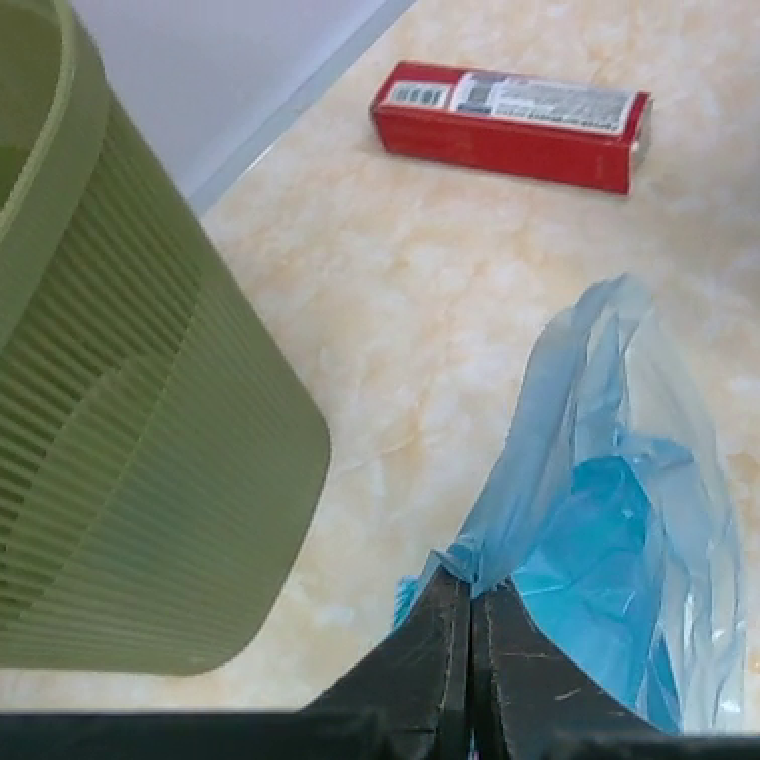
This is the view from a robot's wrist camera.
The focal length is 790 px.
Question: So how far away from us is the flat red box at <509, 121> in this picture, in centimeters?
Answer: approx. 51.1 centimeters

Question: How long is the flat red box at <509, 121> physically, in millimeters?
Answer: approx. 190 millimeters

